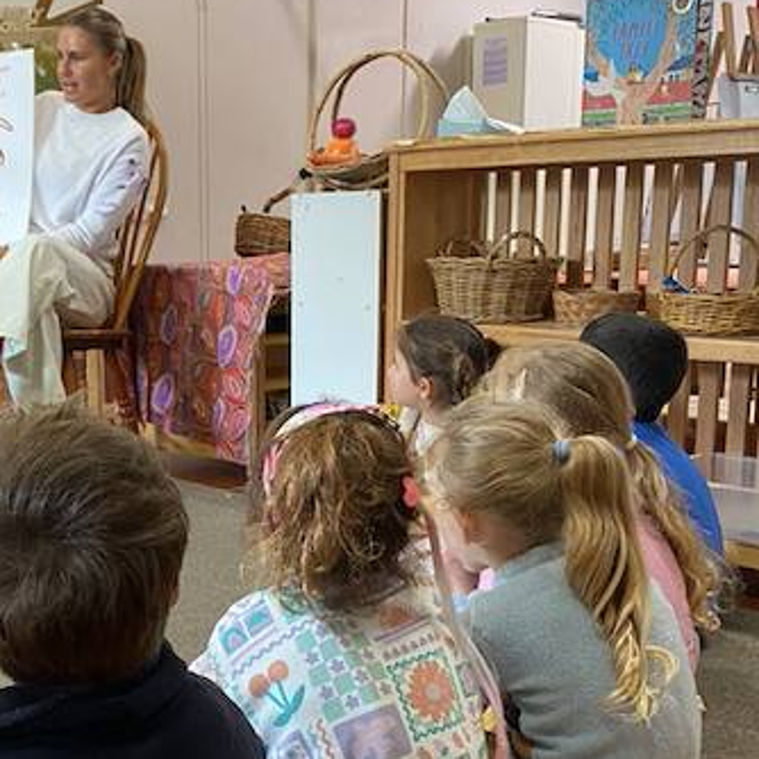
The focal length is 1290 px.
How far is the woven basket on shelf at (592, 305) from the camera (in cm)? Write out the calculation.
Edge pixels: (552, 308), (640, 308)
Physical span ≈ 17.8 cm
Span in the image = 640 - 552 = 88 px
Depth = focal length · physical span / span in the image = 1290 · 17.8 / 88 = 260.9 cm
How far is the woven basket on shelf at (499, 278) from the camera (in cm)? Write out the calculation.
Edge pixels: (429, 274), (557, 274)
Physical span ≈ 26.6 cm
Span in the image = 557 - 429 = 128 px
Depth = focal length · physical span / span in the image = 1290 · 26.6 / 128 = 268.1 cm
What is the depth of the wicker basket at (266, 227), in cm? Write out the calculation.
Edge pixels: (281, 189), (280, 254)
Physical span ≈ 18.8 cm
Span in the image = √((281 - 280)² + (254 - 189)²) = 65 px
Depth = focal length · physical span / span in the image = 1290 · 18.8 / 65 = 373.1 cm
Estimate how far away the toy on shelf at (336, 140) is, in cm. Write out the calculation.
Edge pixels: (308, 155), (360, 155)
Physical span ≈ 12.2 cm
Span in the image = 360 - 308 = 52 px
Depth = focal length · physical span / span in the image = 1290 · 12.2 / 52 = 302.7 cm
